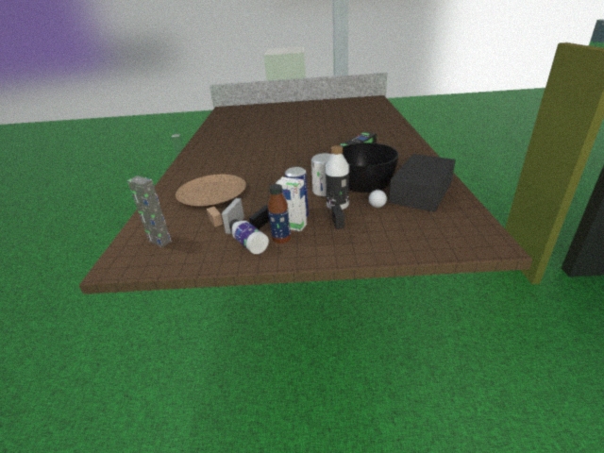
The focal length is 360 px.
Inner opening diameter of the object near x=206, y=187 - 21.0 centimetres
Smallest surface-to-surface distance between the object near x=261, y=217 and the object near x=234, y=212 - 4.6 centimetres
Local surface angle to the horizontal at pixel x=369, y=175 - 81°
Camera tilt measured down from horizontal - 32°
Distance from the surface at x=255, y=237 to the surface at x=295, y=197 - 13.9 centimetres
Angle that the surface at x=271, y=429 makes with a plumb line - 90°
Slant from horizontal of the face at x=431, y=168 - 0°
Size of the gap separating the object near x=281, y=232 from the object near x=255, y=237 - 2.4 centimetres
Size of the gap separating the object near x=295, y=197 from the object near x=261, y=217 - 4.2 centimetres
